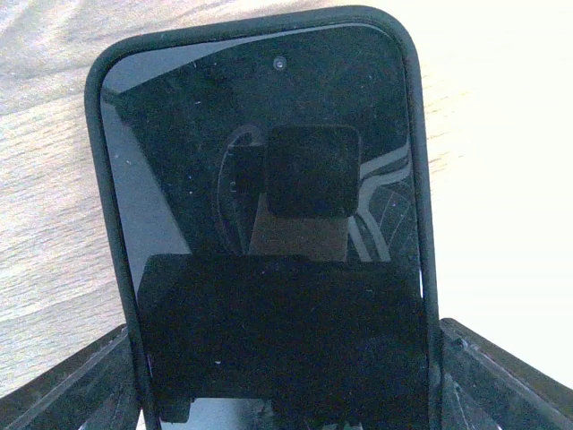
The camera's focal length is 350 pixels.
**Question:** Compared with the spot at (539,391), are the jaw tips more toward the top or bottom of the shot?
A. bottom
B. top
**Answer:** B

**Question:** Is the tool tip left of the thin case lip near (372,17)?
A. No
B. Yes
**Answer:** B

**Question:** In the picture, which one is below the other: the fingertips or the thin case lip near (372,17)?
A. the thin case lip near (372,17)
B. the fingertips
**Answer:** B

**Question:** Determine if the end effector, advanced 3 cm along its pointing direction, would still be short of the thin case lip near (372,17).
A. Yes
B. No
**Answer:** B

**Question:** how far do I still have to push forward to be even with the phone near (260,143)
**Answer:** 1.0 cm

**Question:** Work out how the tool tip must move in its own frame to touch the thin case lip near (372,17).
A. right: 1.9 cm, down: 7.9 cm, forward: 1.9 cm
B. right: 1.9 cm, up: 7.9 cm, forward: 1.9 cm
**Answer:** B

